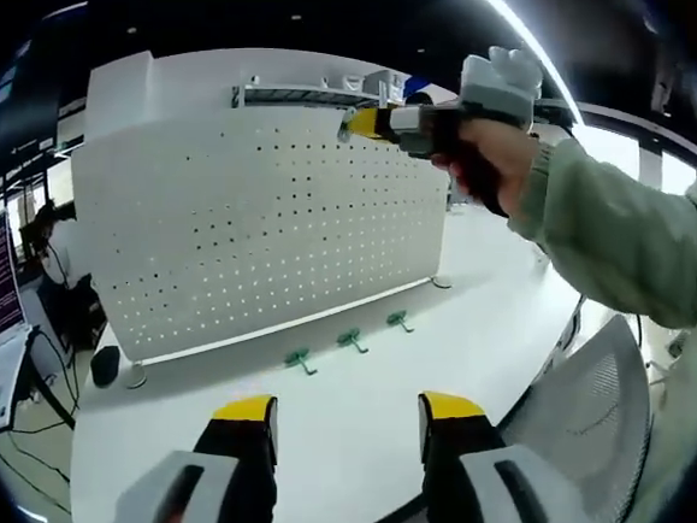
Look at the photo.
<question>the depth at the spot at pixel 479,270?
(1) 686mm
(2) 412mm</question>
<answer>1</answer>
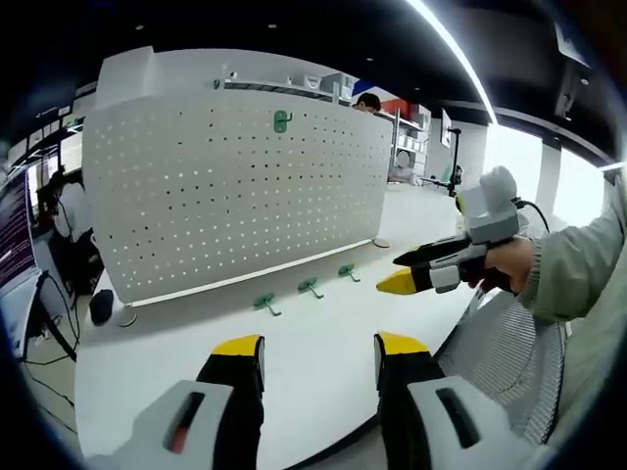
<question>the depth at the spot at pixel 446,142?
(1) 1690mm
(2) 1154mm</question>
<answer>1</answer>
